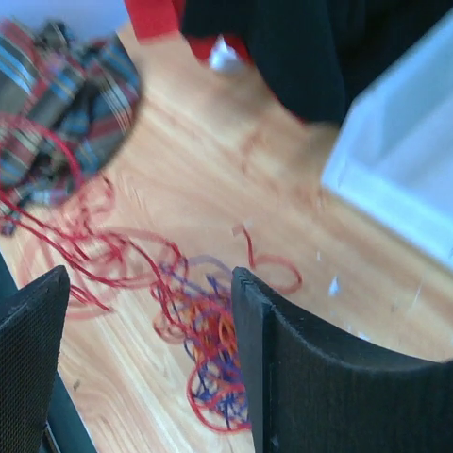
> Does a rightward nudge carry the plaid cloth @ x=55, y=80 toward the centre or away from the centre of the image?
toward the centre
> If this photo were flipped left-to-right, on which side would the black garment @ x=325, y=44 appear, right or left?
left
